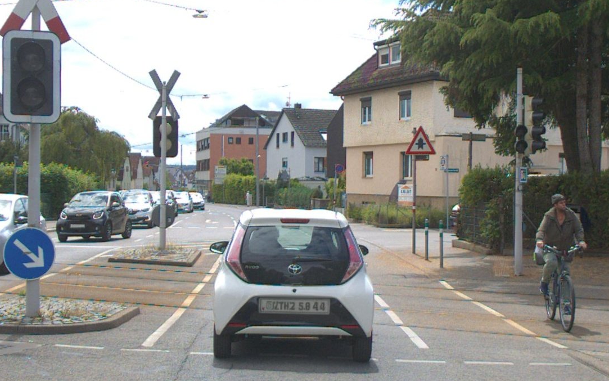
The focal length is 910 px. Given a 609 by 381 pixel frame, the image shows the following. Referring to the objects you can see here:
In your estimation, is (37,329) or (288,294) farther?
(37,329)

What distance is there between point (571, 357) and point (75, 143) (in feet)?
201

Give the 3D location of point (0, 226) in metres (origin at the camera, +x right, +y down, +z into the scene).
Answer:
(-5.92, 0.67, 17.64)

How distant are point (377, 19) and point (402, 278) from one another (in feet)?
21.3

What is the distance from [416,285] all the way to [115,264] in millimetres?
6972

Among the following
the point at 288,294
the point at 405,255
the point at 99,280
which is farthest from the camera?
the point at 405,255

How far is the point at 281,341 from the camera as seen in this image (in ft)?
28.4

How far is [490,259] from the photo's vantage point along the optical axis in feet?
69.7

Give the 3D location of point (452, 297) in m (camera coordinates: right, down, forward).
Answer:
(2.50, 1.72, 15.33)

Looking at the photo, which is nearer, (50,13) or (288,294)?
(288,294)

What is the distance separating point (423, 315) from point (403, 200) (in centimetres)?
3142

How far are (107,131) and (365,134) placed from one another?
25646 millimetres

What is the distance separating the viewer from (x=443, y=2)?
21.7 metres

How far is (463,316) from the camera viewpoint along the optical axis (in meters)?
12.9

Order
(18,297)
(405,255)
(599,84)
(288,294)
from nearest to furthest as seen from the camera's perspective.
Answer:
(288,294) → (18,297) → (599,84) → (405,255)

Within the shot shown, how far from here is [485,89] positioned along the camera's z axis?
22779mm

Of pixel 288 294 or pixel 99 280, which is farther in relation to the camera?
pixel 99 280

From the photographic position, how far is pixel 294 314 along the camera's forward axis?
8471mm

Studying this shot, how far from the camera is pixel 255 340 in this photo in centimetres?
881

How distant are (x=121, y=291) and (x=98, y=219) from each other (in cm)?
1402

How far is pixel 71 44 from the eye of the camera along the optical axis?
10655 mm

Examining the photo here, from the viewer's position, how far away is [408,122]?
45949 millimetres

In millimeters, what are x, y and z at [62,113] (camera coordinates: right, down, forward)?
(-20008, -6069, 74824)
